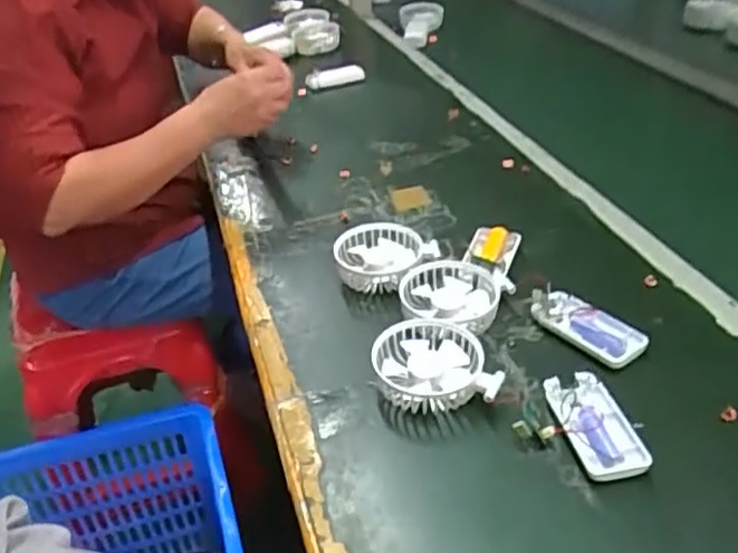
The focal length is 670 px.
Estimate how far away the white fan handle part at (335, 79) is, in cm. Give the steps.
Endpoints: (305, 83), (364, 72)
True span: about 9.8 cm
Span in the image = sqrt((364 - 305)^2 + (83 - 72)^2) = 60 px
Distance = focal length * true span / span in the image = 670 * 9.8 / 60 = 109.4 cm
